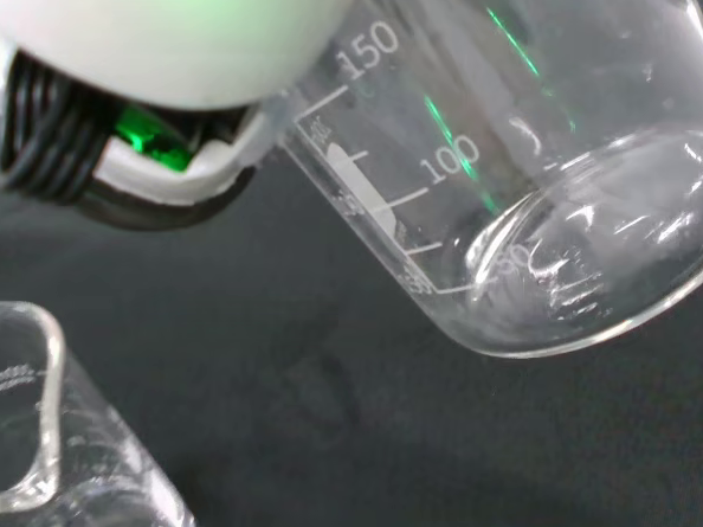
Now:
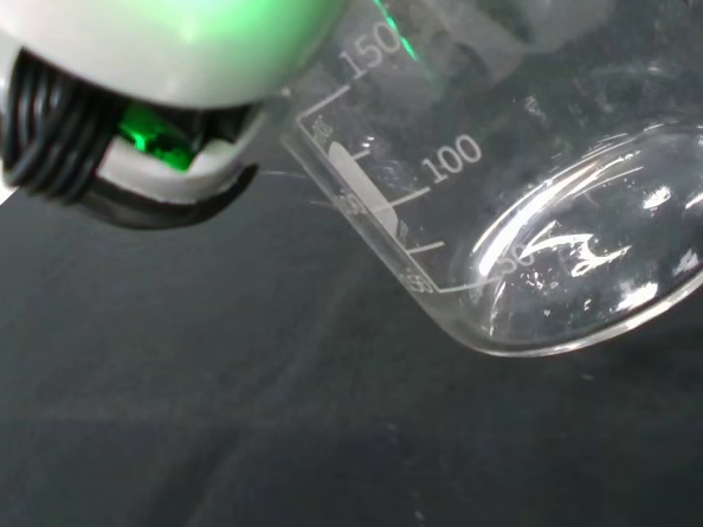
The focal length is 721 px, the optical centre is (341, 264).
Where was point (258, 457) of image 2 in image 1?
[372, 309]
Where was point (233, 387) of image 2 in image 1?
[343, 262]
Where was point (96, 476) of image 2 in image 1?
[237, 297]
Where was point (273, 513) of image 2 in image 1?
[389, 342]
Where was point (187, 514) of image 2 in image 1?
[323, 332]
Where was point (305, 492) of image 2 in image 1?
[410, 334]
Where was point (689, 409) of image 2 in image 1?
[642, 332]
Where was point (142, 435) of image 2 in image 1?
[271, 278]
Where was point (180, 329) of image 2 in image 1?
[285, 210]
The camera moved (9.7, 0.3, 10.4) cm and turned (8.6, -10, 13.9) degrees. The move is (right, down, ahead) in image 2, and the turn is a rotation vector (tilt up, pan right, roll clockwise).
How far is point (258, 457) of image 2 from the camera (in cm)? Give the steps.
Same point in image 1: (372, 309)
Lens distortion: small
Without the rotation = (372, 309) rotated by (-8.6, 10, -13.9) degrees = (525, 396)
Shift in x = 525 - 258 = 267 px
Pixels from centre = 525 - 341 = 184 px
Depth = (focal length × move right - pixels from centre × move ahead) / shift = (721 × 9.7 - 184 × 10.4) / 267 = (6993.7 - 1913.6) / 267 = 5080.1 / 267 = 19.0 cm
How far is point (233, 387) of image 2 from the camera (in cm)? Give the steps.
Same point in image 1: (343, 262)
Lens distortion: small
Without the rotation = (343, 262) rotated by (-8.6, 10, -13.9) degrees = (483, 355)
Shift in x = 483 - 233 = 250 px
Pixels from centre = 483 - 341 = 142 px
Depth = (focal length × move right - pixels from centre × move ahead) / shift = (721 × 9.7 - 142 × 10.4) / 250 = (6993.7 - 1476.8) / 250 = 5516.9 / 250 = 22.1 cm
